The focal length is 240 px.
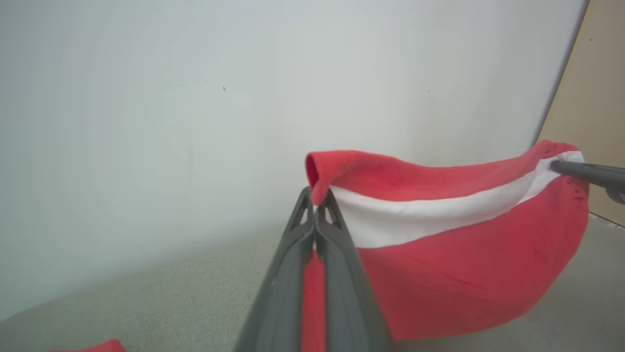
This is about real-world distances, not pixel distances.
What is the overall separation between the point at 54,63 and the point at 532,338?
31.16 inches

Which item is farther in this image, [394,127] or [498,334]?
[394,127]

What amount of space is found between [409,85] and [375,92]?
0.420 feet

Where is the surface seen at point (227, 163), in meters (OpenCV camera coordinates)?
(-0.192, -0.052, 0.535)

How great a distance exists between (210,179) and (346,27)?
0.469 meters

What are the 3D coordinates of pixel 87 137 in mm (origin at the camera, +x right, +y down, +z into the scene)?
(-399, -88, 401)

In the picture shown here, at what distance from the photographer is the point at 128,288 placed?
35.3 cm

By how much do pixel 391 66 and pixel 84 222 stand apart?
2.620 feet

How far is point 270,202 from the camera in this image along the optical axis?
0.623 metres

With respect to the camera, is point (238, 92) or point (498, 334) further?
point (238, 92)

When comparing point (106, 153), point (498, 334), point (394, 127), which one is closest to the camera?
point (498, 334)

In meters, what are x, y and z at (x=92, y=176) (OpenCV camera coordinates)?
(-0.411, -0.019, 0.425)

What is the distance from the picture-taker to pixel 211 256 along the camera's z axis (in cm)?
40.9

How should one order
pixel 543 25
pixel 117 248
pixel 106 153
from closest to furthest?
pixel 106 153 < pixel 117 248 < pixel 543 25

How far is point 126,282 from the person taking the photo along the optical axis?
36.5cm

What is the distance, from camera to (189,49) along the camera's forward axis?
425 mm

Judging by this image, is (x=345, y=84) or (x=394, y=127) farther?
(x=394, y=127)

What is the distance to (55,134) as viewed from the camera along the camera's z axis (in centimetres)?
37.8

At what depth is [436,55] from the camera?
2.277ft

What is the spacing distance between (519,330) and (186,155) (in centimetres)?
61.9

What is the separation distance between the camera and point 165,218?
0.514 m

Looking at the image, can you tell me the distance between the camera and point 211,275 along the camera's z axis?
36.6 centimetres

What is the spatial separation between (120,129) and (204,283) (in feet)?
1.052
